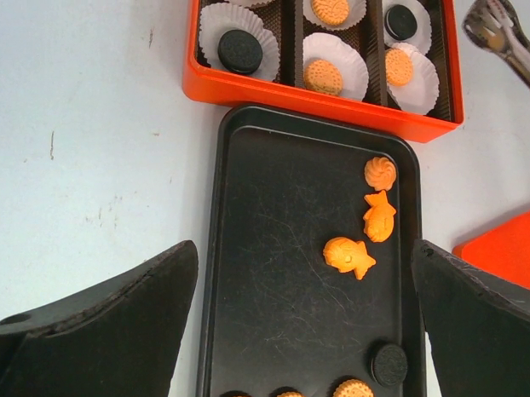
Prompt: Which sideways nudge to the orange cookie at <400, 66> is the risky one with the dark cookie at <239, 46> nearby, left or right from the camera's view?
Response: left

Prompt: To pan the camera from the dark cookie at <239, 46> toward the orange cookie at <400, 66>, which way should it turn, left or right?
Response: right

